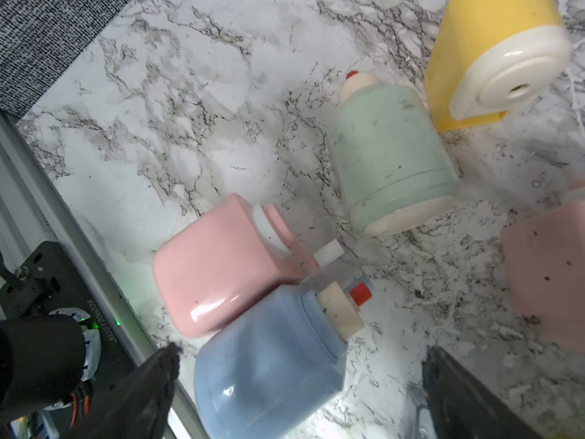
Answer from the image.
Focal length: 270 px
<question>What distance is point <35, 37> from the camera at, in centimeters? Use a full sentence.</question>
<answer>The depth of point <35, 37> is 33.6cm.</answer>
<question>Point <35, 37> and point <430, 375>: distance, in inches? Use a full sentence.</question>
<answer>Measured in 3D, the distance from point <35, 37> to point <430, 375> is 20.0in.</answer>
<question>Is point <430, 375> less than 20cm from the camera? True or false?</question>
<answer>True.</answer>
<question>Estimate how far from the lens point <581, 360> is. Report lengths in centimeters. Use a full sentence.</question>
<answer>Point <581, 360> has a depth from the camera of 16.2cm.</answer>
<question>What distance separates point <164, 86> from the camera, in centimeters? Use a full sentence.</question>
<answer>Seen from the camera, point <164, 86> lies at a depth of 28.3cm.</answer>
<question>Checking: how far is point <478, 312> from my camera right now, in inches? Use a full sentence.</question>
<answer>The z-distance from the camera to point <478, 312> is 7.1in.</answer>
